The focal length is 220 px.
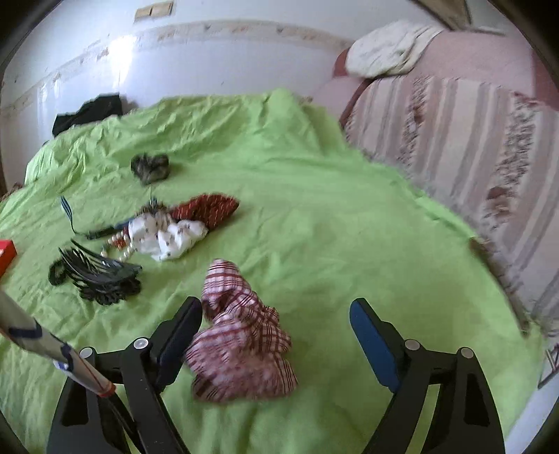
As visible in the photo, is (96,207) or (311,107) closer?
(96,207)

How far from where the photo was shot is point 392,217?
311mm

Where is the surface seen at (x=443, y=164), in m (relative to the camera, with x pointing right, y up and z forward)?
(0.332, 0.150, 0.307)

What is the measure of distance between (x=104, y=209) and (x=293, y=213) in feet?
1.13

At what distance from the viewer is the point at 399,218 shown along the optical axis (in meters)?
0.31

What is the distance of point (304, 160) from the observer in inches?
17.40

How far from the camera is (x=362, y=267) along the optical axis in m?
0.22

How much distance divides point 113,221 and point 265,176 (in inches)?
11.95

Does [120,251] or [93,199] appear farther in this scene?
[93,199]

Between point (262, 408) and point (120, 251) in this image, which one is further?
point (120, 251)

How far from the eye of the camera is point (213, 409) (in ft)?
0.33

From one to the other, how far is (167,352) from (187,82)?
937mm

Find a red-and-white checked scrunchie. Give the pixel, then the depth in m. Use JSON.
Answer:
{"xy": [241, 342], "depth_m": 0.097}

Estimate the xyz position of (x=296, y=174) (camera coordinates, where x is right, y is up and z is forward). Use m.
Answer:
(0.041, 0.136, 0.423)

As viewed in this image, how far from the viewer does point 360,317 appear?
0.09 m

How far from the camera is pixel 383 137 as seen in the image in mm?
461

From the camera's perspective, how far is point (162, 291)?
0.600 feet

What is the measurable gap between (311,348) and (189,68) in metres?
0.96

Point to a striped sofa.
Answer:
[472, 150]
